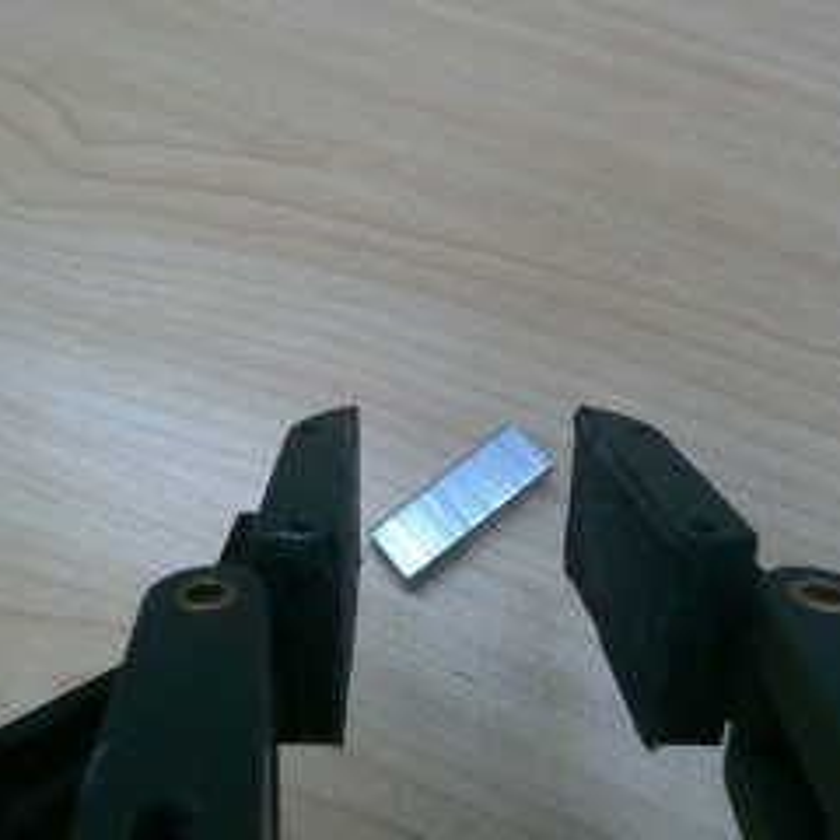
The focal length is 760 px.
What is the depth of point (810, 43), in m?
0.203
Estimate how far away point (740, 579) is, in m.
0.071
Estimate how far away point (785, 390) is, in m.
0.157
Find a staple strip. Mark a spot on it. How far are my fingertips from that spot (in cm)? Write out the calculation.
Where the fingertips would meet: pixel (461, 464), depth ≈ 11.2 cm
Staple strip: pixel (463, 505), depth ≈ 14.3 cm
Ahead = object depth − fingertip depth = 14.3 − 11.2 = 3.1 cm
Right of the fingertips ≈ 0.3 cm
Down from the fingertips ≈ 1.0 cm
Straight-line distance = √(ahead² + right² + down²) = √(3.1² + 0.3² + 1.0²) = 3.3 cm
